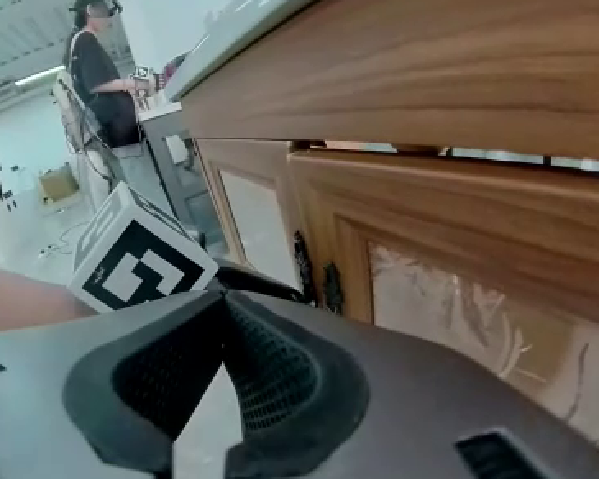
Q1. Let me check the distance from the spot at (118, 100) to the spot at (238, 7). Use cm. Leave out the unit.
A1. 114.9

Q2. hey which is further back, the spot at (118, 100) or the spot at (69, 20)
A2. spot at (69, 20)

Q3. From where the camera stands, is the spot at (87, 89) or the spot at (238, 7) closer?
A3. spot at (238, 7)

